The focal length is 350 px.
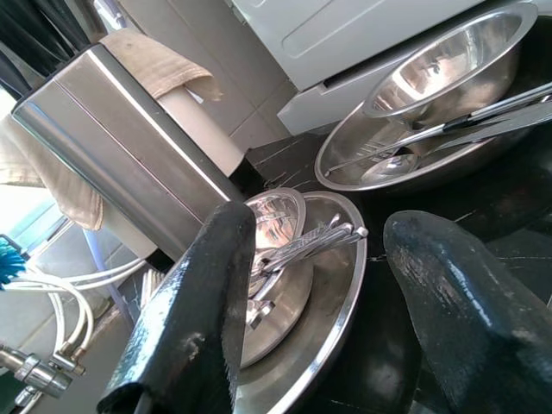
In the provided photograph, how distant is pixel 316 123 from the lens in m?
0.570

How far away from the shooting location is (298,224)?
0.199 metres

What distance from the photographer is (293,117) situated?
601 mm

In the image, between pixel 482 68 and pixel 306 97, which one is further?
pixel 306 97

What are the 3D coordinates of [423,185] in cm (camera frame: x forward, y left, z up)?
(20.5, -8.7, 1.0)

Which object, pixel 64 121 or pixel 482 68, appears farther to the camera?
pixel 64 121

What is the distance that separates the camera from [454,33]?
264mm

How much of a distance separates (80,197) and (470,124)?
408mm

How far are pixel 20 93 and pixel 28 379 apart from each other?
11.07 inches

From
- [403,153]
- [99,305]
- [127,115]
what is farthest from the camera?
[99,305]

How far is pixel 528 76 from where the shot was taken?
0.730 ft

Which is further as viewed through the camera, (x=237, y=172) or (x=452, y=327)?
(x=237, y=172)

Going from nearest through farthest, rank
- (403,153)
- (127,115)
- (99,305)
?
(403,153), (127,115), (99,305)

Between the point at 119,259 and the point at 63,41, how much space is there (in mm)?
313

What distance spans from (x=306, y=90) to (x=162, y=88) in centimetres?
22.2

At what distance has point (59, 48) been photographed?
33.8cm

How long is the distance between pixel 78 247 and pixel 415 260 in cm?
56.8

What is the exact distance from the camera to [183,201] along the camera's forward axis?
13.94 inches

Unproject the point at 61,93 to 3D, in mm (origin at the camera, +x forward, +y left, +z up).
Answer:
(310, 194, 98)

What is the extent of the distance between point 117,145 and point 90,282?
251 mm

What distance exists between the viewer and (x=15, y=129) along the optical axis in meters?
0.384

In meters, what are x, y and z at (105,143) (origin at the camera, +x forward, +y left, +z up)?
(0.328, 0.163, 0.056)

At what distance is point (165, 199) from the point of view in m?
0.350
